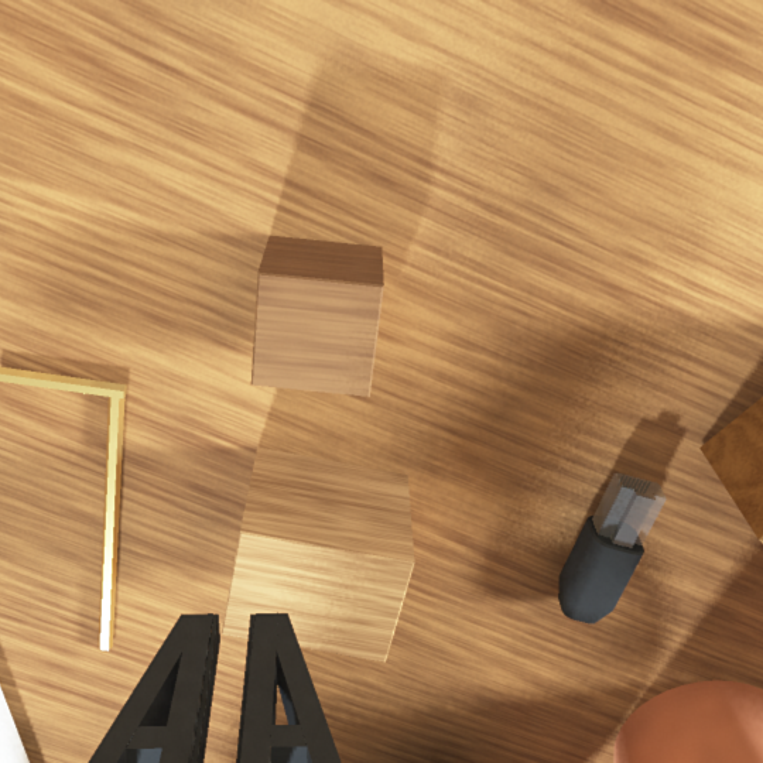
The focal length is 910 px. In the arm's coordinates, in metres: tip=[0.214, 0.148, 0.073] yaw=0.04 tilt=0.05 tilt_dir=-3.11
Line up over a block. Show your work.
Block: pixel (317, 315)
Spot straight below the gripper: (290, 331)
Offset right in the picture ≈ 0.005 m
Offset up in the picture ≈ 0.004 m
Picture right, in the arm's axes = (cos(yaw), sin(yaw)) = (cos(0.04), sin(0.04)) = (0.999, 0.040)
Picture up, in the arm's axes = (-sin(yaw), cos(yaw)) = (-0.040, 0.999)
Move = offset right * picture right + offset up * picture up = 0.005 * (0.999, 0.040) + 0.004 * (-0.040, 0.999) = (0.005, 0.004) m
New position = tip + move = (0.214, 0.148) + (0.005, 0.004) = (0.219, 0.152) m
Distance to move = sqrt(0.005^2 + 0.004^2) = 0.006 m
Lined up already (within 0.02 m)? 0.006 < 0.02, so yes
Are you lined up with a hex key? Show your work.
Hex key: pixel (110, 481)
Spot straight below the gripper: (290, 331)
Offset right in the picture ≈ -0.048 m
Offset up in the picture ≈ -0.051 m
Picture right, in the arm's axes = (cos(yaw), sin(yaw)) = (cos(0.04), sin(0.04)) = (0.999, 0.040)
Picture up, in the arm's axes = (-sin(yaw), cos(yaw)) = (-0.040, 0.999)
Move = offset right * picture right + offset up * picture up = -0.048 * (0.999, 0.040) + (-0.051) * (-0.040, 0.999) = (-0.046, -0.053) m
New position = tip + move = (0.214, 0.148) + (-0.046, -0.053) = (0.168, 0.095) m
Distance to move = sqrt((-0.046)^2 + (-0.053)^2) = 0.070 m
Lined up (within 0.02 m)? 0.070 >= 0.02, so no
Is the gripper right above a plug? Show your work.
Plug: pixel (609, 548)
Spot straight below the gripper: (290, 331)
Offset right in the picture ≈ 0.076 m
Offset up in the picture ≈ -0.061 m
Picture right, in the arm's axes = (cos(yaw), sin(yaw)) = (cos(0.04), sin(0.04)) = (0.999, 0.040)
Picture up, in the arm's axes = (-sin(yaw), cos(yaw)) = (-0.040, 0.999)
Move = offset right * picture right + offset up * picture up = 0.076 * (0.999, 0.040) + (-0.061) * (-0.040, 0.999) = (0.078, -0.058) m
New position = tip + move = (0.214, 0.148) + (0.078, -0.058) = (0.292, 0.090) m
Distance to move = sqrt(0.078^2 + (-0.058)^2) = 0.097 m
Lined up (within 0.02 m)? 0.097 >= 0.02, so no
